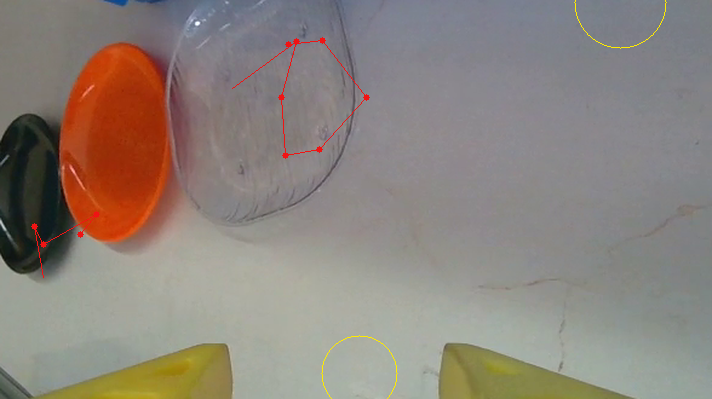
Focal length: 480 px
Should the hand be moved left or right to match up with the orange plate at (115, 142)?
left

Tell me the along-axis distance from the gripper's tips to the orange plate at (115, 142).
28.3 cm

